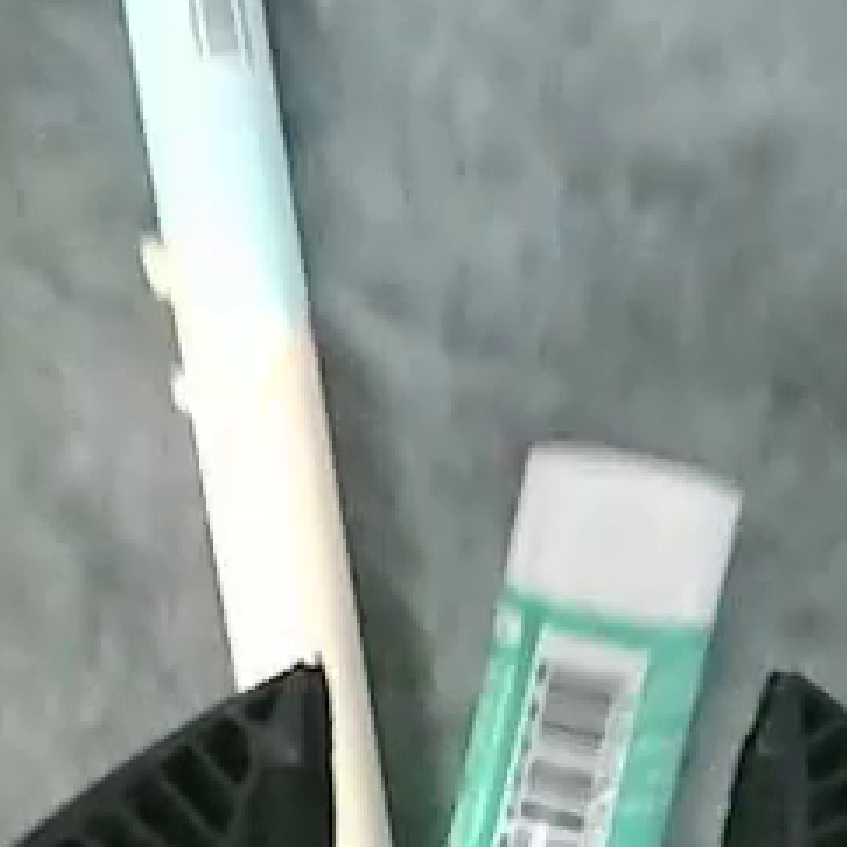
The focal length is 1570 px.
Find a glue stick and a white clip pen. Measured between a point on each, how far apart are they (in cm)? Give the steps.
Glue stick: at (621, 547), depth: about 14.2 cm
White clip pen: at (232, 267), depth: about 14.3 cm
Offset across the image: about 4.3 cm
Depth offset = 14.3 - 14.2 = 0.1 cm
Distance = sqrt(offset across the image^2 + depth offset^2) = sqrt(4.3^2 + 0.1^2) = 4.3 cm
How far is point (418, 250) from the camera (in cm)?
15.1
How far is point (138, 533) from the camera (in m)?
0.155
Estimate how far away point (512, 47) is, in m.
0.149
